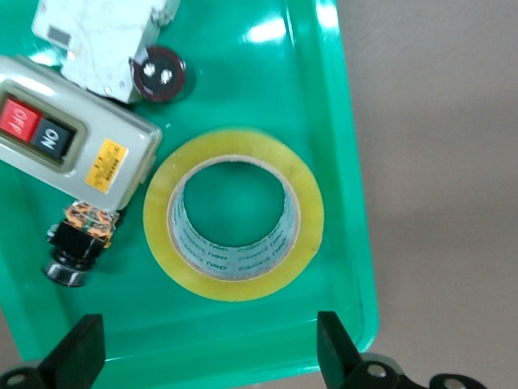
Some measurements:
* **tool tip to the tape @ (220, 272):** 0.08 m
* **finger alignment to the green tray @ (255, 27):** Right: 0.02 m, up: 0.16 m
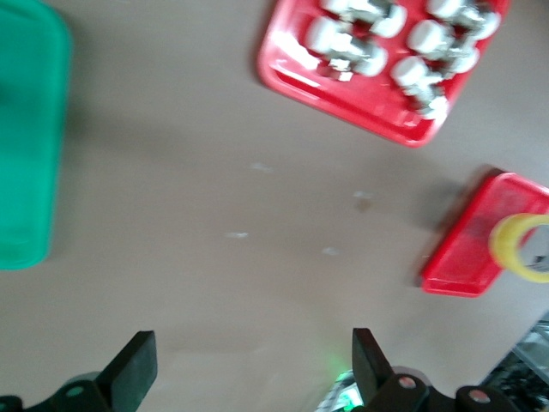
* **tool tip to the green tray @ (35, 39):** 0.40 m
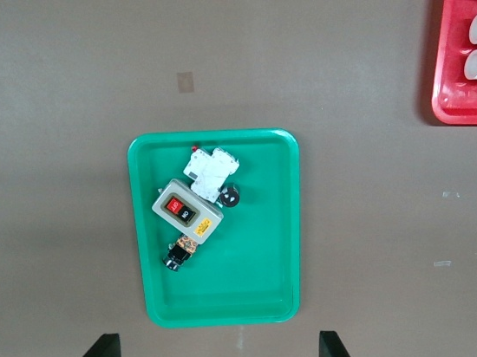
* **tool tip to the green tray @ (241, 277):** 0.44 m
